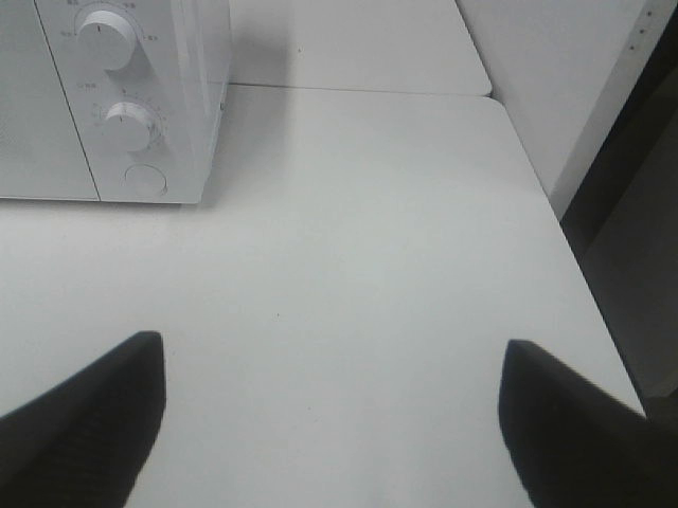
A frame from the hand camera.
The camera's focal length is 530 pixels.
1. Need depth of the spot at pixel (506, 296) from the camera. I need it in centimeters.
47.0 cm
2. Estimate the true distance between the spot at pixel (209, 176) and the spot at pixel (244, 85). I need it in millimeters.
181 mm
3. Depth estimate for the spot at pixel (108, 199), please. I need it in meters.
0.495 m
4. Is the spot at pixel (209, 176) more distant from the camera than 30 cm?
Yes
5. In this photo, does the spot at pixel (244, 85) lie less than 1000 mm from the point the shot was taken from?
Yes
